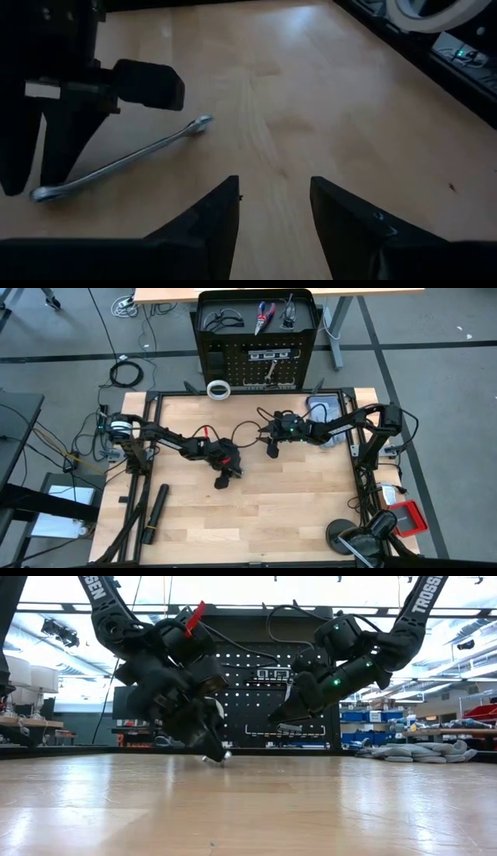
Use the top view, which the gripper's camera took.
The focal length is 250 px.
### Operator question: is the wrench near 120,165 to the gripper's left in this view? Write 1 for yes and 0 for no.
1

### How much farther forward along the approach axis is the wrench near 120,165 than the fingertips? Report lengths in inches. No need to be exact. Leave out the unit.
4

